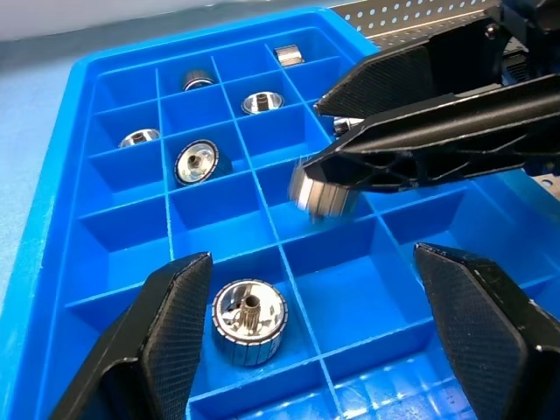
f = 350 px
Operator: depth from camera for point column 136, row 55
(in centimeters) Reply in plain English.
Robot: Roughly 29.0 centimeters.
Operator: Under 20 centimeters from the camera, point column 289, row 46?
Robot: No.
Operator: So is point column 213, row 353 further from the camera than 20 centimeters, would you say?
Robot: No.
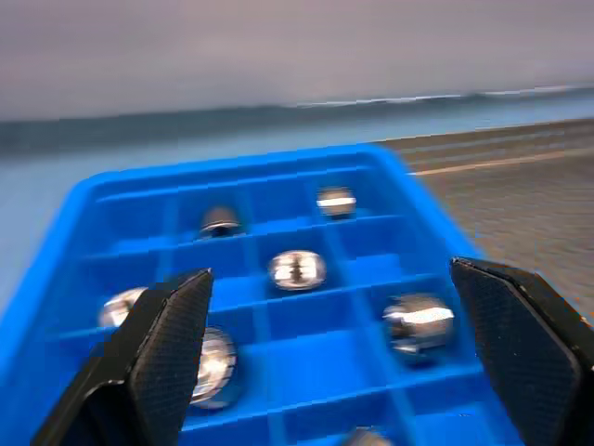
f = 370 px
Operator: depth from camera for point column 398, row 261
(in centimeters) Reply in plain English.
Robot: Roughly 24.5 centimeters.
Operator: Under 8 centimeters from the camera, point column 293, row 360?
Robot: No.
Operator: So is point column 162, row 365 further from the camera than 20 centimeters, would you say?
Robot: No.
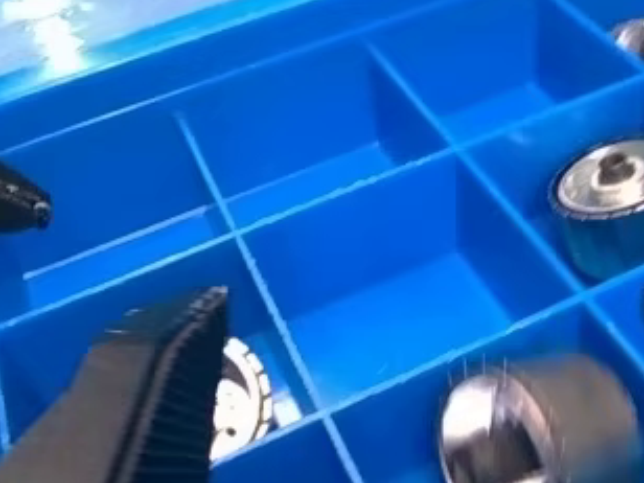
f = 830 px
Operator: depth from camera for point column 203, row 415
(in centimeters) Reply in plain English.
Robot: Roughly 9.0 centimeters.
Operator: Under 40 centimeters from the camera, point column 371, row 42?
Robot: Yes.
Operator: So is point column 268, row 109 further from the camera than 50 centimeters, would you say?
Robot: No.
